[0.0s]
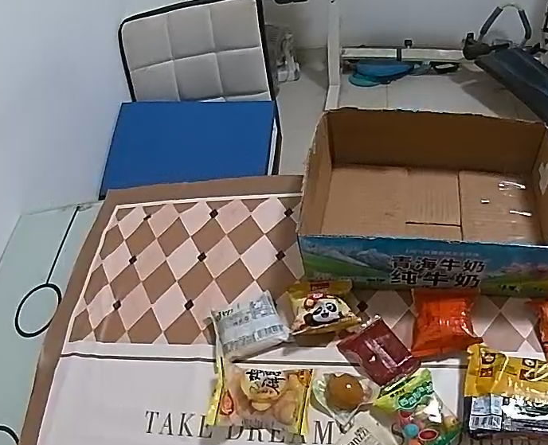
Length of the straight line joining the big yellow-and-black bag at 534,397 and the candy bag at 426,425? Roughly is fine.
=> Measured in 3D, the distance from the big yellow-and-black bag at 534,397 to the candy bag at 426,425 is 13 cm.
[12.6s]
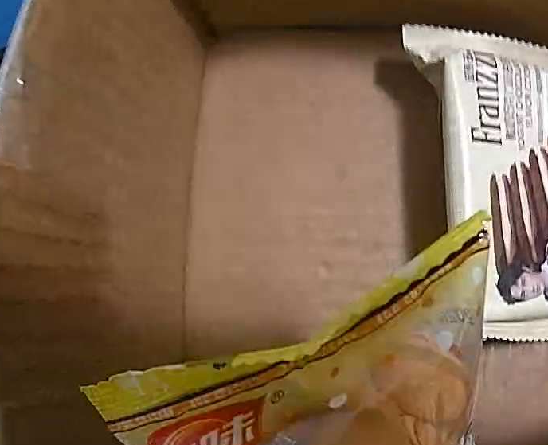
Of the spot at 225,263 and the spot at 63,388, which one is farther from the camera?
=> Between the spot at 63,388 and the spot at 225,263, the greater distance from the camera belongs to the spot at 225,263.
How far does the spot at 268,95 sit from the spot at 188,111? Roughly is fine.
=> Measured in 3D, the distance from the spot at 188,111 to the spot at 268,95 is 3 cm.
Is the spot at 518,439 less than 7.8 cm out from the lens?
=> no
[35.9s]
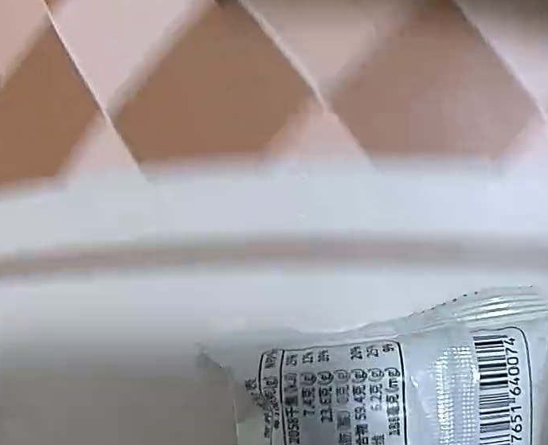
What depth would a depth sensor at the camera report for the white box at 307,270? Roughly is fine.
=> The estimated depth of the white box at 307,270 from the camera is 10 cm.
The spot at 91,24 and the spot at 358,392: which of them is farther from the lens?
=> Given the spot at 91,24 and the spot at 358,392, the farther one from the lens is the spot at 91,24.
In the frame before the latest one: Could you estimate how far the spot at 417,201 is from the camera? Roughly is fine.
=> Relative to the camera, the spot at 417,201 sits at a depth of 18 cm.
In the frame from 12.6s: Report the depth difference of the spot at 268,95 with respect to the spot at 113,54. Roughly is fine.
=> With the spot at 113,54 set to zero depth, the spot at 268,95 sits at 6 cm.
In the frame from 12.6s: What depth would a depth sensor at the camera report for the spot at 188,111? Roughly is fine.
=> The distance from the camera to the spot at 188,111 is 19 cm.
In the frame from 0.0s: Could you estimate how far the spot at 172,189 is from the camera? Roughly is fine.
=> The camera sees the spot at 172,189 at a depth of 82 cm.
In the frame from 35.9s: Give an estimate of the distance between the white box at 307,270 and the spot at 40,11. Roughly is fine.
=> The spot at 40,11 lies at a distance from the white box at 307,270 of about 10 cm.
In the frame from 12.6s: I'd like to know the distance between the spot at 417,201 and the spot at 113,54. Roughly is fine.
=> The actual distance between the spot at 417,201 and the spot at 113,54 is close to 12 cm.
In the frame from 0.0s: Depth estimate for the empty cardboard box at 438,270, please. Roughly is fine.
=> Seen from the camera, the empty cardboard box at 438,270 lies at a depth of 54 cm.
